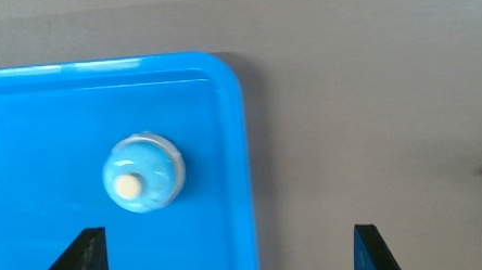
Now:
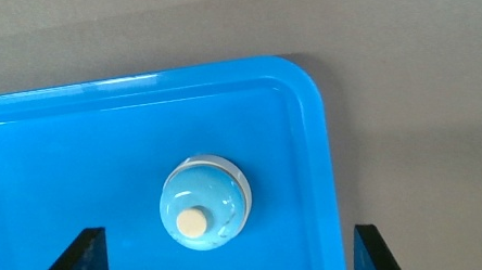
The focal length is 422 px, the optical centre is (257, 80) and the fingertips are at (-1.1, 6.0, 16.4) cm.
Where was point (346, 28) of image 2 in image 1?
[269, 35]
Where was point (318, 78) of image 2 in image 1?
[241, 74]
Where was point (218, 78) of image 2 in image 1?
[158, 68]
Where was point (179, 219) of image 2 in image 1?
[119, 184]
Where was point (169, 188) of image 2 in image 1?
[113, 157]
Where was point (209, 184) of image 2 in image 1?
[147, 157]
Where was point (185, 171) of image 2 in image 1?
[128, 145]
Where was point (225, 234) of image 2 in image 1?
[156, 199]
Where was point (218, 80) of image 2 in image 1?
[158, 70]
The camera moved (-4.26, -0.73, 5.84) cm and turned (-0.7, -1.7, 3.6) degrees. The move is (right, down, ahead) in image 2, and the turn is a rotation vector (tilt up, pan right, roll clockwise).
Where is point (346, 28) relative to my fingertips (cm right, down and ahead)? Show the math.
Match in image 1: (269, 35)
Lens distortion: small
With the camera's turn undone = (269, 35) rotated by (0.7, 1.7, -3.6) degrees = (279, 29)
Shift in x = 279 − 346 = -67 px
Pixels from centre = 279 − 257 = 22 px
Depth = (focal length × move right − pixels from centre × move ahead) / shift = (422 × (-4.26) − 22 × 5.84) / (-67) = (-1797.72 − 128.48) / (-67) = -1926.2 / (-67) = 28.7 cm
Right of the camera = (x − centre x) × depth / focal length = (346 − 257) × 28.7 / 422 = 6.1 cm
Down from the camera = (y − centre y) × depth / focal length = (28 − 80) × 28.7 / 422 = -3.5 cm
From the fingertips = (right, down, depth) − fingertips = (6.1, -3.5, 28.7) − (-1.1, 6.0, 16.4) = (7.2, -9.5, 12.3) cm
Between the fingers? no
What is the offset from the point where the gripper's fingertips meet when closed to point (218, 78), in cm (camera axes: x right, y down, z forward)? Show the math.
Match in image 1: (158, 68)
Lens distortion: small
With the camera's turn undone = (158, 68) rotated by (0.7, 1.7, -3.6) degrees = (170, 69)
Shift in x = 170 − 218 = -48 px
Pixels from centre = 170 − 257 = -87 px
Depth = (focal length × move right − pixels from centre × move ahead) / shift = (422 × (-4.26) − (-87) × 5.84) / (-48) = (-1797.72 − (-508.08)) / (-48) = -1289.64 / (-48) = 26.9 cm
Right of the camera = (x − centre x) × depth / focal length = (218 − 257) × 26.9 / 422 = -2.5 cm
Down from the camera = (y − centre y) × depth / focal length = (78 − 80) × 26.9 / 422 = -0.1 cm
From the fingertips = (right, down, depth) − fingertips = (-2.5, -0.1, 26.9) − (-1.1, 6.0, 16.4) = (-1.4, -6.1, 10.5) cm
Between the fingers? no
